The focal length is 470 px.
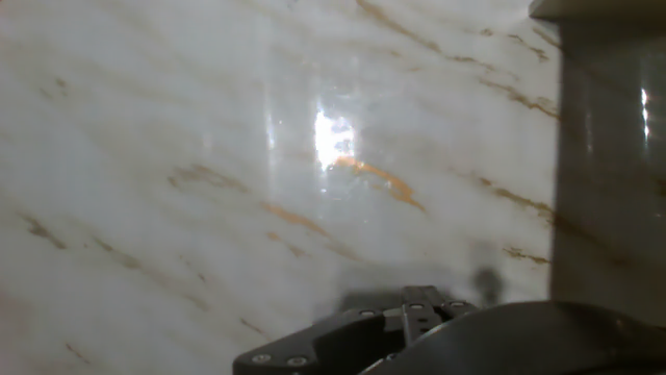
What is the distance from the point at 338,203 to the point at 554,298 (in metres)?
0.222

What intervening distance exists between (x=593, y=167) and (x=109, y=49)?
47.5cm

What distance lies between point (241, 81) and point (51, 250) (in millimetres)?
239

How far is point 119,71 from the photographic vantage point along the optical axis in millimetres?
452

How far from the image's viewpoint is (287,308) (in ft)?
1.452

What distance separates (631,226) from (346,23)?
0.333 meters

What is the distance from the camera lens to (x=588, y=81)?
0.451 m

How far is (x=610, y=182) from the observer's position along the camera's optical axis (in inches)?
17.67

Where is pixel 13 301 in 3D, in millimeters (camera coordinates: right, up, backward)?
(-305, -105, -440)

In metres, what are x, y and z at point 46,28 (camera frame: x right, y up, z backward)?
(-0.282, 0.155, -0.453)

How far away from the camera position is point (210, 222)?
0.446 m

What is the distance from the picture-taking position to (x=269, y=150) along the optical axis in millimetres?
449

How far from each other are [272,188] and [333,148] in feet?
0.228

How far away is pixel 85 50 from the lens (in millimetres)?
453

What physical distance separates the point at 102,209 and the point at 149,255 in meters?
0.062

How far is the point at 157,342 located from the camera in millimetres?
440

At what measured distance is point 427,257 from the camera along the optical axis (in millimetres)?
446

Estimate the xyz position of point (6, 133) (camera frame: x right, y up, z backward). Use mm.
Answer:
(-317, 53, -448)
